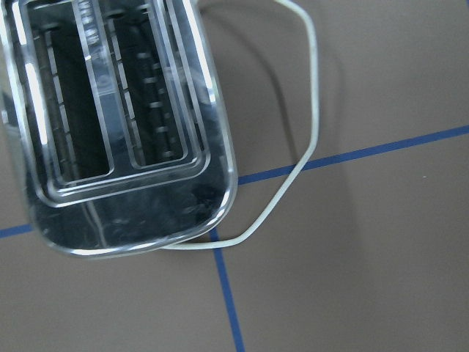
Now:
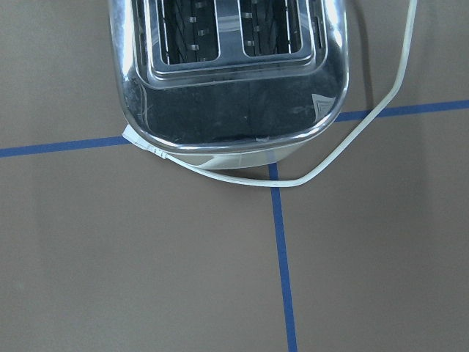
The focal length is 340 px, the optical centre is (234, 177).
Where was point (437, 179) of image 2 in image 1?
[365, 220]
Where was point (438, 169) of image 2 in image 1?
[365, 210]
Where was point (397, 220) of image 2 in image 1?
[335, 264]
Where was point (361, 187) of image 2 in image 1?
[297, 237]
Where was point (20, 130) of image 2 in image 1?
out of view
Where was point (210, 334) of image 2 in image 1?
out of view
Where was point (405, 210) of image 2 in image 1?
[341, 253]
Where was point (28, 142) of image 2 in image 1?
out of view
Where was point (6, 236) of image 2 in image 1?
out of view
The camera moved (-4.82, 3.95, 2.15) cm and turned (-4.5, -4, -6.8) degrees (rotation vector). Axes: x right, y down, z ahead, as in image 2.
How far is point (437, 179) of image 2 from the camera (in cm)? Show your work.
Match in image 1: (365, 220)
Lens distortion: small
With the camera's turn undone = (365, 220) rotated by (4.5, 4, 6.8) degrees = (387, 211)
Parallax in x = 387 - 437 = -50 px
Pixels from centre = 387 - 234 = 153 px
Depth = (focal length * move right - pixels from centre * move ahead) / parallax = (340 * (-4.82) - 153 * 2.15) / (-50) = (-1638.8 - 328.95) / (-50) = -1967.75 / (-50) = 39.4 cm
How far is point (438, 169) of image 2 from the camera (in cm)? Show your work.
Match in image 1: (365, 210)
Lens distortion: small
With the camera's turn undone = (365, 210) rotated by (4.5, 4, 6.8) degrees = (389, 201)
Parallax in x = 389 - 438 = -49 px
Pixels from centre = 389 - 234 = 155 px
Depth = (focal length * move right - pixels from centre * move ahead) / parallax = (340 * (-4.82) - 155 * 2.15) / (-49) = (-1638.8 - 333.25) / (-49) = -1972.05 / (-49) = 40.2 cm
